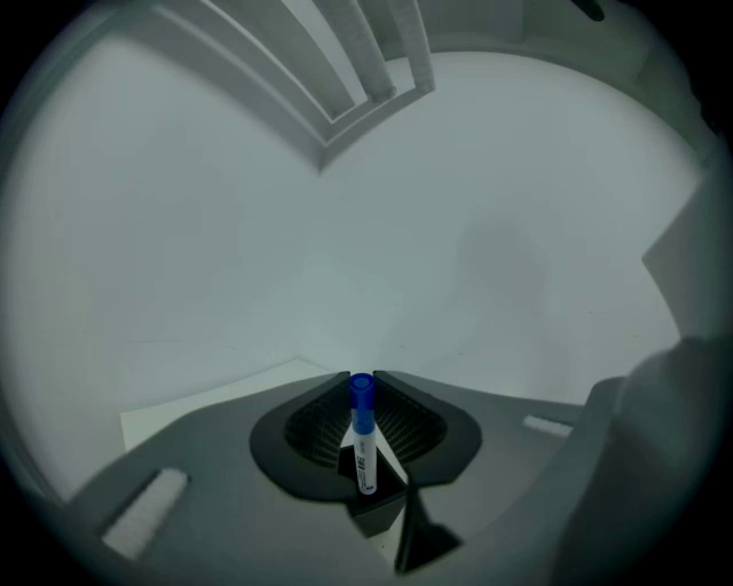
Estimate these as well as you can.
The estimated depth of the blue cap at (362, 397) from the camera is 3.8 in.
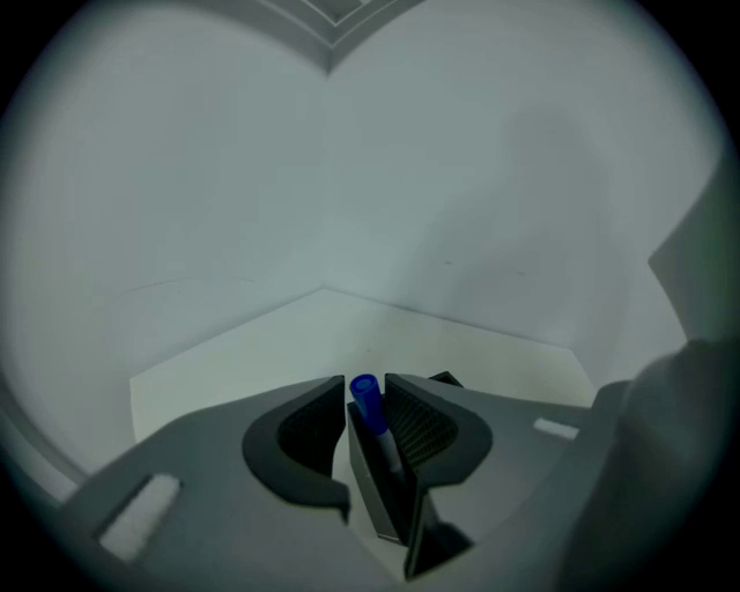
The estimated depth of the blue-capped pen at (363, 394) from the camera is 3.7 in.
